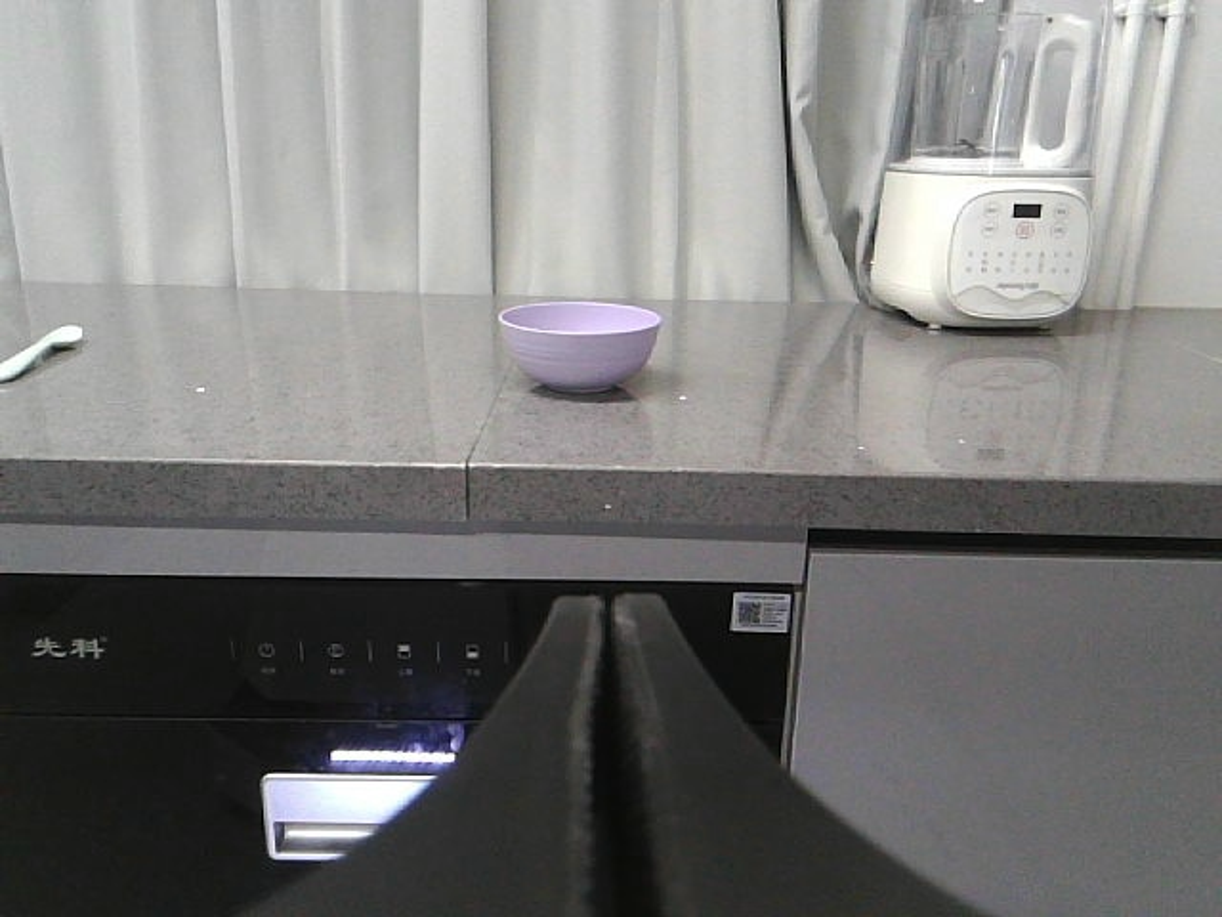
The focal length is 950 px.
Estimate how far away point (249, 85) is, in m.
1.153
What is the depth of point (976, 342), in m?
1.005
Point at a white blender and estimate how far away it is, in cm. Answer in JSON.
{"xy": [982, 237], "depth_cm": 99.4}
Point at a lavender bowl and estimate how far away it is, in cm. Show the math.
Position in the image: (569, 344)
Opposite edges: (508, 347), (652, 347)
Size in the image = 652 - 508 = 144 px
Real size: about 11.4 cm
Distance from the camera = focal length * real size / size in the image = 950 * 11.4 / 144 = 75.2 cm
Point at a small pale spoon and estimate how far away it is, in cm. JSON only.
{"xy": [65, 335], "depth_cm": 89.0}
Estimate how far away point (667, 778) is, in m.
0.078
